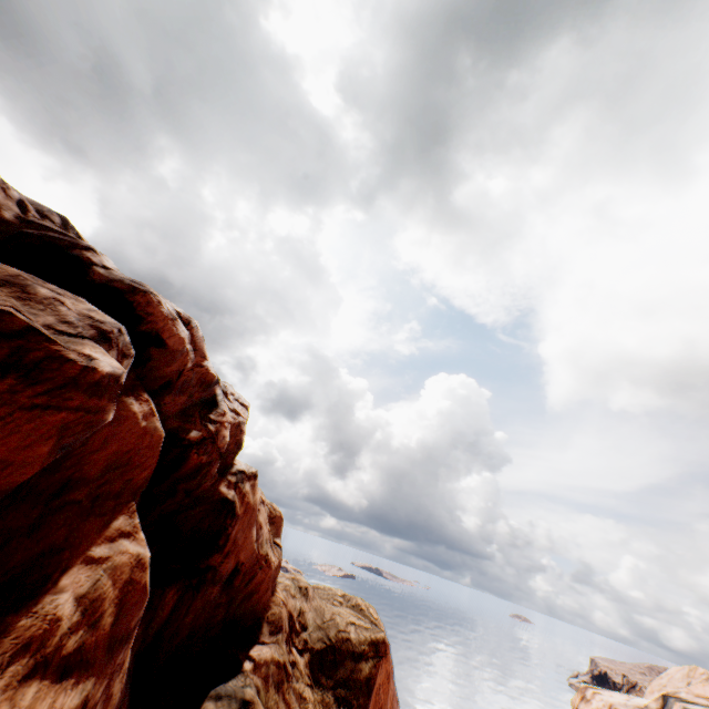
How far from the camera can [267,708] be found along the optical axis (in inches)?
483

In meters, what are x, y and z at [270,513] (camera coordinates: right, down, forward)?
(-4.78, 9.08, 20.25)

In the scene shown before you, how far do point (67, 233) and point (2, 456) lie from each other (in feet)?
22.6

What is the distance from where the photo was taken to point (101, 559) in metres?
6.91

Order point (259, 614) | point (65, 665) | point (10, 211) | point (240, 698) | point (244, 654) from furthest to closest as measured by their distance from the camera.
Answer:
point (259, 614) > point (244, 654) > point (240, 698) > point (10, 211) > point (65, 665)

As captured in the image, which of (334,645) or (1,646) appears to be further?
(334,645)

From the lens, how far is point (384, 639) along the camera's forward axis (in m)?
18.5

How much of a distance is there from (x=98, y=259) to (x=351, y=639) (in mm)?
19996

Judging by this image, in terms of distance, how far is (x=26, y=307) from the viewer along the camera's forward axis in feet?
17.5

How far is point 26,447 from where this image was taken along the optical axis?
479 centimetres

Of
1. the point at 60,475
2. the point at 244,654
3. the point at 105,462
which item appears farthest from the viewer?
the point at 244,654

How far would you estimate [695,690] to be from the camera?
71.5 feet

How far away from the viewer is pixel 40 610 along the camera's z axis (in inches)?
219

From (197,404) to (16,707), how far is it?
8.67 m

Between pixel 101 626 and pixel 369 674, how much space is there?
1512cm

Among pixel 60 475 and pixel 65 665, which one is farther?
pixel 60 475

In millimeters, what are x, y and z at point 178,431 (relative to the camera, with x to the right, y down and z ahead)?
(-5526, 2423, 11156)

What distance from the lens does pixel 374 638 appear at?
1834 centimetres

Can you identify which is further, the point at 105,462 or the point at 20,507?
the point at 105,462

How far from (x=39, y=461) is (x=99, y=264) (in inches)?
216

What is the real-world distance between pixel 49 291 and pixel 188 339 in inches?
186

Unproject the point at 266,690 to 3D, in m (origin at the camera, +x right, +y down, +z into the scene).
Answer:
(-3.14, 11.99, 12.64)

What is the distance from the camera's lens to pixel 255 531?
1527cm
